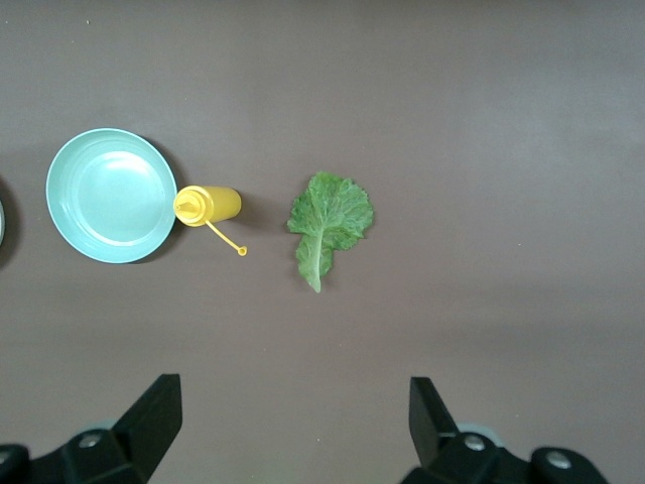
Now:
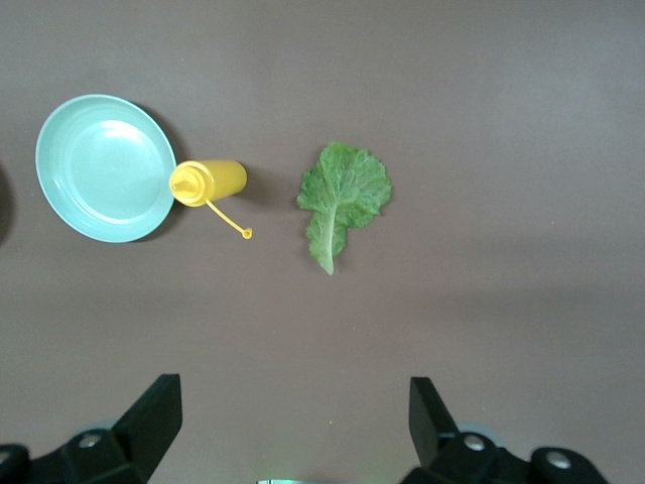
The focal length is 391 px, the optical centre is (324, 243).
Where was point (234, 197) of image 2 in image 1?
[229, 220]
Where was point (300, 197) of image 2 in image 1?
[290, 221]
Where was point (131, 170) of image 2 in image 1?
[134, 196]
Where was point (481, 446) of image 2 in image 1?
on the gripper
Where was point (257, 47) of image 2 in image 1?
[253, 89]
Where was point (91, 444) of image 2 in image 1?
on the gripper
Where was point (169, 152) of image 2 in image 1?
[171, 180]
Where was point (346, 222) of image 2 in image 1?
[332, 244]
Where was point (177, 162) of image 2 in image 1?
[179, 188]
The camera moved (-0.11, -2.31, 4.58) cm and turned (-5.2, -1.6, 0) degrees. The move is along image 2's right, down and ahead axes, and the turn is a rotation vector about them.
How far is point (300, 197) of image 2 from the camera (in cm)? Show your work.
In image 1: (290, 221)
Lens distortion: small
Without the rotation = (290, 221) rotated by (5.2, 1.6, 0) degrees = (301, 185)
Parallax in y = 185 - 197 = -12 px
Pixels from centre = 185 - 243 = -58 px
Depth = (focal length × move down - pixels from centre × move ahead) / parallax = (391 × (-2.31) - (-58) × 4.58) / (-12) = (-903.21 - (-265.64)) / (-12) = -637.57 / (-12) = 53.1 cm
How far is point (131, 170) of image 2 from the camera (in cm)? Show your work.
In image 1: (134, 196)
Lens distortion: small
Without the rotation = (134, 196) rotated by (5.2, 1.6, 0) degrees = (145, 160)
Parallax in x = 145 - 131 = 14 px
Pixels from centre = 145 - 324 = -179 px
Depth = (focal length × move right - pixels from centre × move ahead) / parallax = (391 × (-0.11) - (-179) × 4.58) / 14 = (-43.01 - (-819.82)) / 14 = 776.81 / 14 = 55.5 cm
